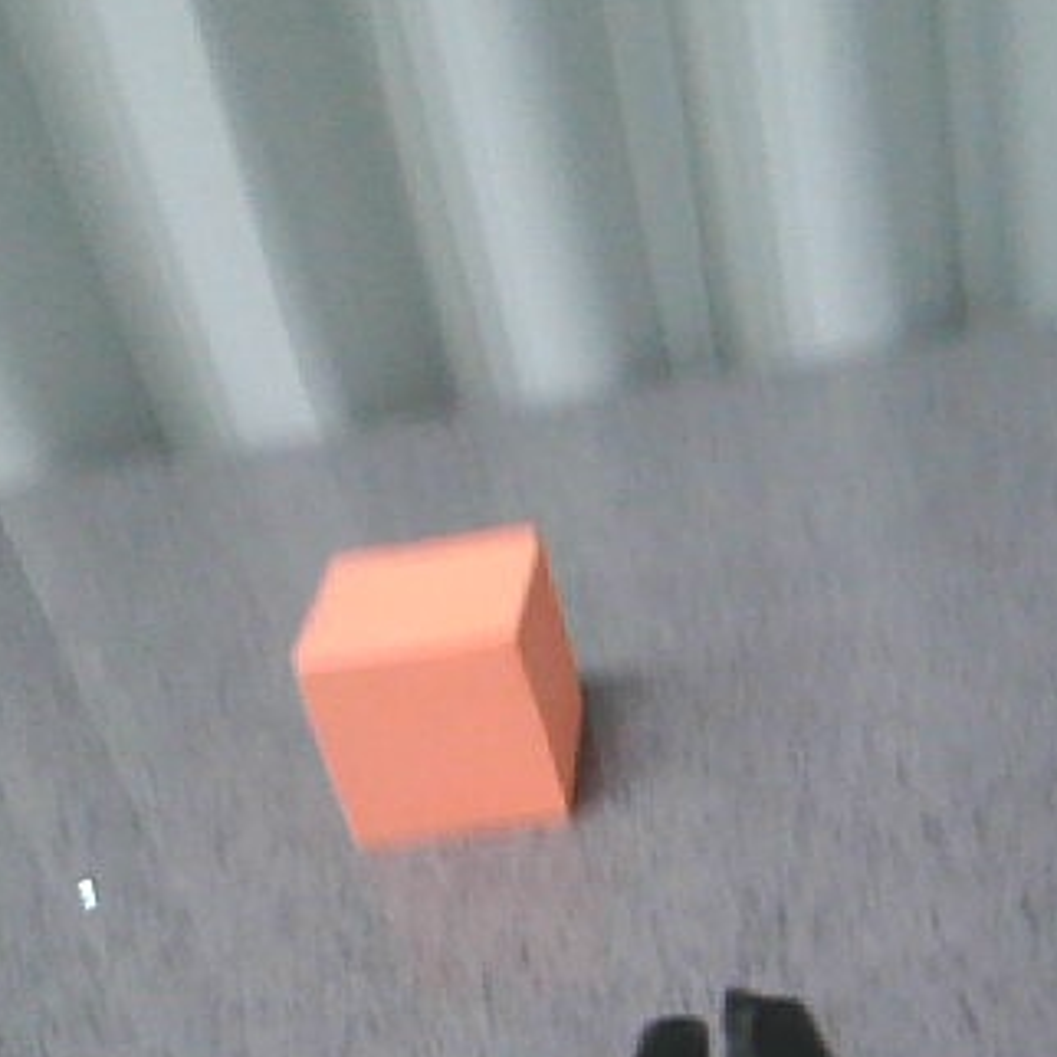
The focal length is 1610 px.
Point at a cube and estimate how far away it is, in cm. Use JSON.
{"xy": [434, 668], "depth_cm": 41.4}
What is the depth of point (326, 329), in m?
0.713
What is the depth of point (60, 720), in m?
0.541
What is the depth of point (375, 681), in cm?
41.6
